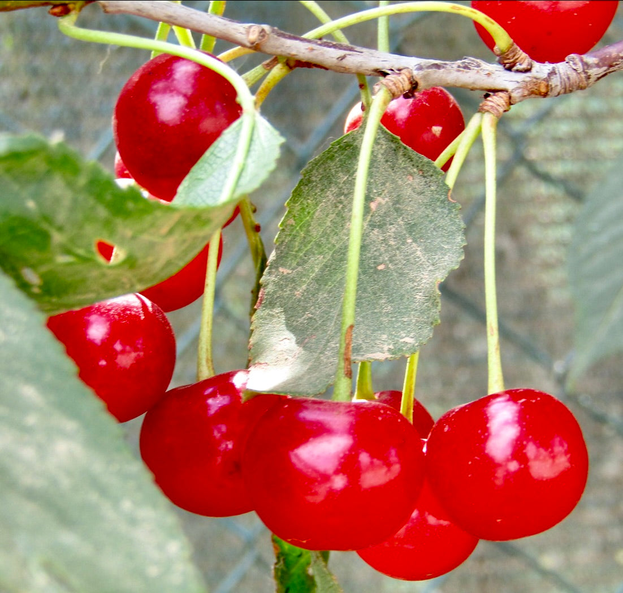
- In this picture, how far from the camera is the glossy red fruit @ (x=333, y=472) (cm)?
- approximately 14.0 centimetres
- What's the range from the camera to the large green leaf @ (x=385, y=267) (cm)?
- approximately 16.0 centimetres
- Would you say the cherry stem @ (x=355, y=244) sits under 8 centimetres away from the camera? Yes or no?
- no
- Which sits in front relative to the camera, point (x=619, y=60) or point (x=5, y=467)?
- point (x=5, y=467)
